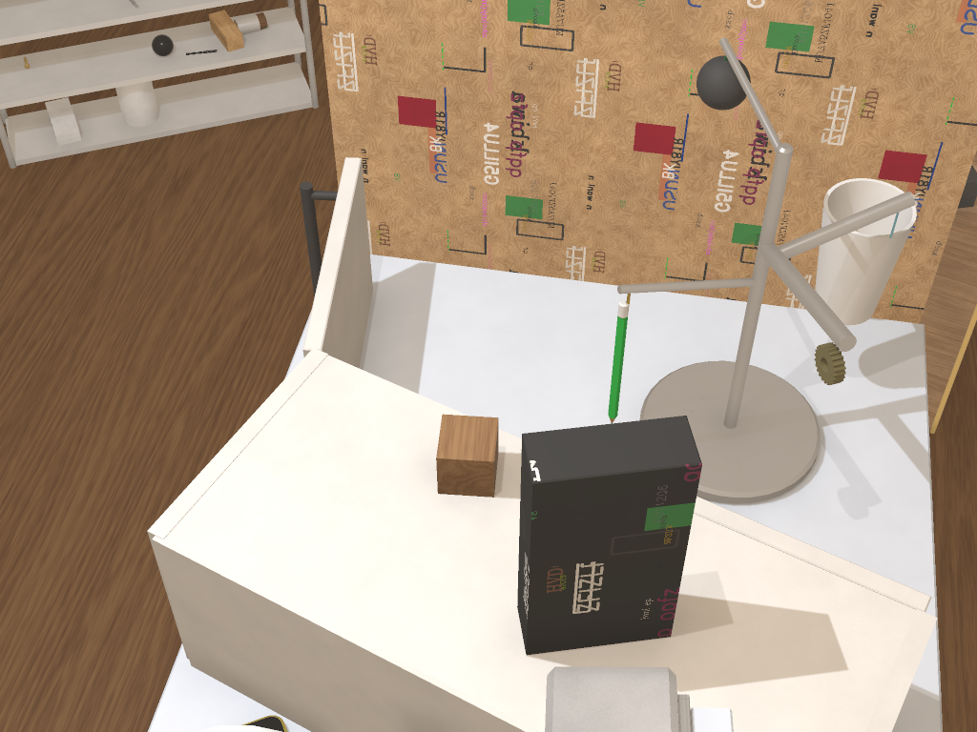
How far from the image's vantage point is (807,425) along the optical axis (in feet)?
3.756

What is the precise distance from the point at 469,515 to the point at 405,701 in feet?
0.419

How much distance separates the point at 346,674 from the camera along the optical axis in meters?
0.871

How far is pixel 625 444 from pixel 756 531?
210 mm

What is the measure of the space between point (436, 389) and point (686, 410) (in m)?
0.217

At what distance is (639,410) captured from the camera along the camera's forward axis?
1175mm

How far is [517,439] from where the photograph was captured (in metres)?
0.945

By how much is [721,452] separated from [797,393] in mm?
97

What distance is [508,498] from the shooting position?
2.989 feet

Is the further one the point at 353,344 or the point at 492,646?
the point at 353,344

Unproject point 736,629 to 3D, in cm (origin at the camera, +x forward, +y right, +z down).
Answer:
(84.2, 15.3, 16.3)

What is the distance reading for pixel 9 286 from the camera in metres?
2.502

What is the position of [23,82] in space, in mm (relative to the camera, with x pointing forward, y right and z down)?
(2679, -915, -558)

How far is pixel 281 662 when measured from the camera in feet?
2.997

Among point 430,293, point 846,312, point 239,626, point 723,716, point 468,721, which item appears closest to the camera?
point 723,716

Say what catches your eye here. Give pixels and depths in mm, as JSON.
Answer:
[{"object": "ball", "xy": [720, 84], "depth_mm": 994}, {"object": "cup", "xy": [860, 255], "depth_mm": 1049}]

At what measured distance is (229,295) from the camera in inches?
97.81
